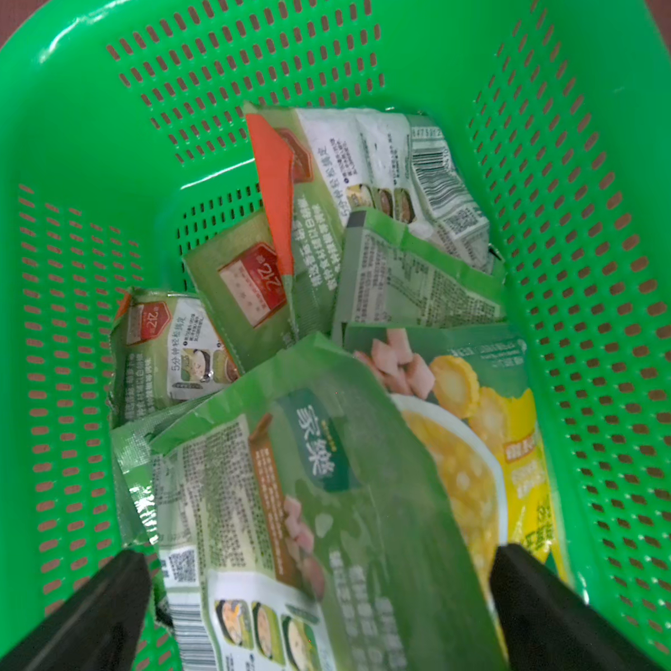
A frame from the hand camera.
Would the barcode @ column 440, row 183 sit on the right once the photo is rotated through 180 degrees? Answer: No.
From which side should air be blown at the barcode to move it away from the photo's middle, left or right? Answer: Left.
